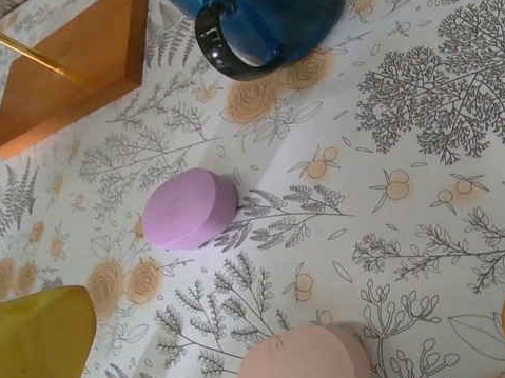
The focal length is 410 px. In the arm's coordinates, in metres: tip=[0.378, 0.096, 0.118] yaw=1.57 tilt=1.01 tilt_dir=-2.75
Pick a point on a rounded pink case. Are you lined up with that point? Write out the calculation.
Rounded pink case: at (307, 363)
Spot straight below the gripper: (428, 323)
Error right in the image ~ -0.044 m
Error up in the image ~ -0.014 m
Image right, in the arm's axes = (cos(yaw), sin(yaw)) = (cos(1.57), sin(1.57)) = (0.001, 1.000)
Image up, in the arm's axes = (-sin(yaw), cos(yaw)) = (-1.000, 0.001)
Move = error right * image right + error up * image up = -0.044 * (0.001, 1.000) + (-0.014) * (-1.000, 0.001) = (0.014, -0.044) m
Goal = tip + move = (0.378, 0.096) + (0.014, -0.044) = (0.392, 0.052) m
Length of the move = sqrt(0.014**2 + (-0.044)**2) = 0.046 m
Lined up (within 0.02 m)? 0.046 >= 0.02, so no
